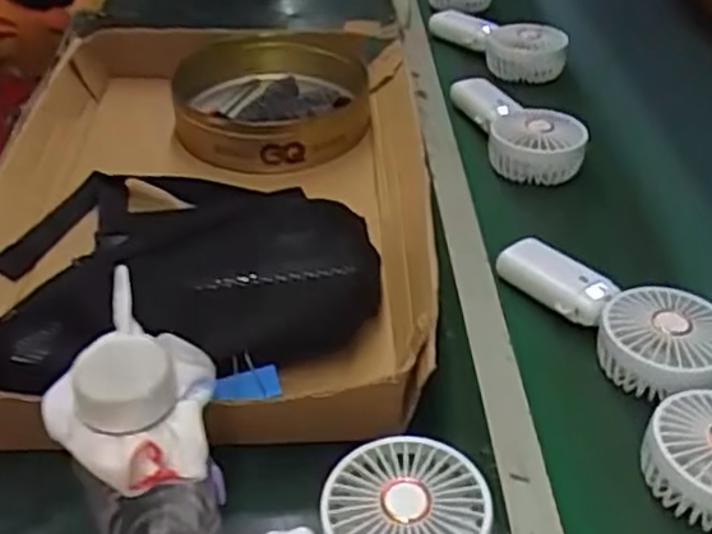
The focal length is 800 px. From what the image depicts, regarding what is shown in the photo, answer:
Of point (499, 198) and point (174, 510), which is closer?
point (174, 510)

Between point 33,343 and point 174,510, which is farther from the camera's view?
point 33,343

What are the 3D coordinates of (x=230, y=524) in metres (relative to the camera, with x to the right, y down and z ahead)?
(-0.077, 0.159, 0.482)

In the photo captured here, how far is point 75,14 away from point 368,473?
673 millimetres

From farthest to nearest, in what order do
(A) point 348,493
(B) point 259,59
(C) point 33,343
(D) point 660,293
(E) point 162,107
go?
(B) point 259,59 → (E) point 162,107 → (D) point 660,293 → (C) point 33,343 → (A) point 348,493

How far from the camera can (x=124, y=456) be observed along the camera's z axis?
328 mm

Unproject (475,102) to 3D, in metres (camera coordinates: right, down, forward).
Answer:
(0.119, -0.164, 0.807)

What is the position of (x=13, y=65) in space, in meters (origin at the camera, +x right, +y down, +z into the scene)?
(-0.550, -0.323, 1.286)

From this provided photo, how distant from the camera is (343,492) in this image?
41.9cm

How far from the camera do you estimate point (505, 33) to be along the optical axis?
2.854 feet

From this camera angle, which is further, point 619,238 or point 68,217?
point 619,238

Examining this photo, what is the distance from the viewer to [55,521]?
1.435 ft

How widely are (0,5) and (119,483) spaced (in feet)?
3.83

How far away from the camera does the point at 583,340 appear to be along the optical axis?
0.61m

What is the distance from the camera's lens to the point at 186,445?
1.158 feet

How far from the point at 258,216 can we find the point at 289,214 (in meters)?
0.03

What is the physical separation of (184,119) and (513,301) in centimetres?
32.7

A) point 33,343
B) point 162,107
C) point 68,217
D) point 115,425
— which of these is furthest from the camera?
point 162,107

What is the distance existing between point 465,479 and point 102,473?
0.628 ft

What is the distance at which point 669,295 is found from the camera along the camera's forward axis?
576mm

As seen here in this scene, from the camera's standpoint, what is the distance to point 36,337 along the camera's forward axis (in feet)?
1.63

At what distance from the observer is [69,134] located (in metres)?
0.78
